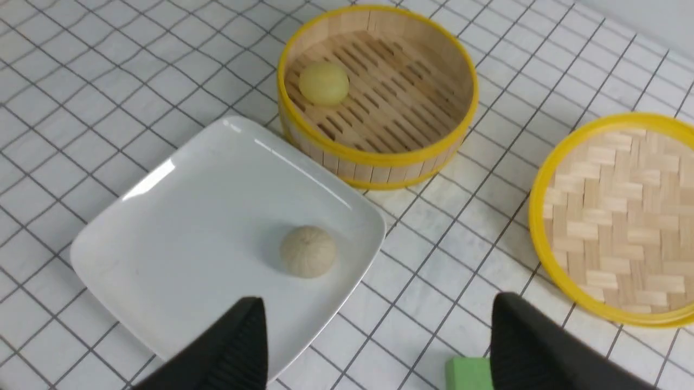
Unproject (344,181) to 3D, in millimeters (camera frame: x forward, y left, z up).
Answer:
(535, 15, 24)

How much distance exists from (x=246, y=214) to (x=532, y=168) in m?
0.327

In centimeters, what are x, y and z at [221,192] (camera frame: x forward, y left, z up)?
(52.3, 14.4, 1.3)

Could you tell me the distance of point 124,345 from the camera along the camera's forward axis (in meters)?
0.445

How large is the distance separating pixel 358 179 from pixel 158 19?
35.7 centimetres

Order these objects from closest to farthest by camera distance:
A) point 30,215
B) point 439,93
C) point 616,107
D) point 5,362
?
point 5,362, point 30,215, point 439,93, point 616,107

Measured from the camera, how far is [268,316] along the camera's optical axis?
0.464m

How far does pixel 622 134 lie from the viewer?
52.0 centimetres

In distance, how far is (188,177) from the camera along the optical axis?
1.734 feet

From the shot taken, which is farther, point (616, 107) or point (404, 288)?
point (616, 107)

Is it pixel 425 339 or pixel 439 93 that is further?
pixel 439 93

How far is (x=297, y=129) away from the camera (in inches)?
20.19

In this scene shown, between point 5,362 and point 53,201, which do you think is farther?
point 53,201

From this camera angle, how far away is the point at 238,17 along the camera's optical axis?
0.656 meters

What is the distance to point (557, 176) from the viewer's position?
1.682ft

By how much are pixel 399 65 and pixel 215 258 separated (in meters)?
0.313

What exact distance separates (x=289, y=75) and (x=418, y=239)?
0.234 metres

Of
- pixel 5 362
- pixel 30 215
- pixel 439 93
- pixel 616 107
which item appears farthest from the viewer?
pixel 616 107

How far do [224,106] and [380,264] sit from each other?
0.873 feet

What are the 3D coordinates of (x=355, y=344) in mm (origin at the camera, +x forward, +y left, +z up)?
(459, 2, -131)

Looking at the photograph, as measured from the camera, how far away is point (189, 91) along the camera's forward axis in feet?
1.934

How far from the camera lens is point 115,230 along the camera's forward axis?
1.605ft

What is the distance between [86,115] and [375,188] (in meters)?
0.340
